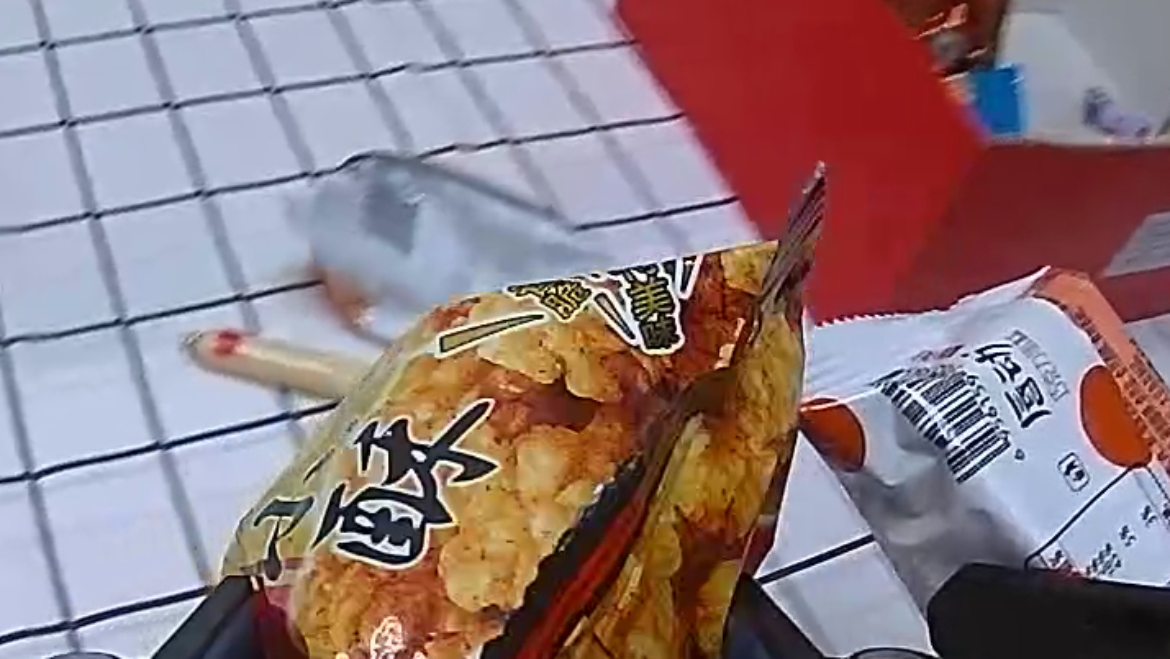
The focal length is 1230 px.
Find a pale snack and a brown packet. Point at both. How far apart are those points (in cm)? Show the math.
Pale snack: at (1005, 427), depth ~ 16.7 cm
Brown packet: at (495, 566), depth ~ 12.3 cm
Difference across the image ~ 7.5 cm
Depth difference = 16.7 - 12.3 = 4.4 cm
Straight-line distance = sqrt(difference across the image**2 + depth difference**2) = sqrt(7.5**2 + 4.4**2) = 8.7 cm
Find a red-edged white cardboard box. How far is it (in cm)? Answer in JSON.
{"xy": [787, 63], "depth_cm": 40.9}
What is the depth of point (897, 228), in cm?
36.6
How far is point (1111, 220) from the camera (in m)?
0.37
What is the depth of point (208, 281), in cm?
38.1
